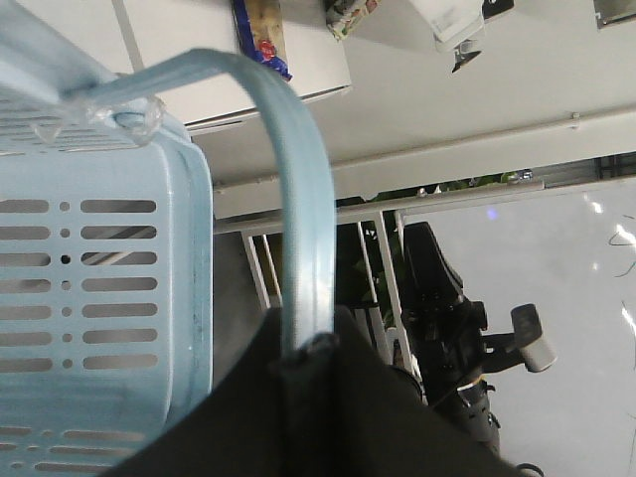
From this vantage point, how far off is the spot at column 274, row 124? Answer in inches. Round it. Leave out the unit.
4
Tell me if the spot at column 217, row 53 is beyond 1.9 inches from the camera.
Yes.
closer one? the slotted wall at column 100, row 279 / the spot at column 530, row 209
slotted wall at column 100, row 279
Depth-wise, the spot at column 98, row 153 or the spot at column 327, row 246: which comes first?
spot at column 327, row 246
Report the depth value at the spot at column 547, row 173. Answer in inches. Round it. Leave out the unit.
54
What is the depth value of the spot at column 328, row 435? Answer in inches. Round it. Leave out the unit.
3
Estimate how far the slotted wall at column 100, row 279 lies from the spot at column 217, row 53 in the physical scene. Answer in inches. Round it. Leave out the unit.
10
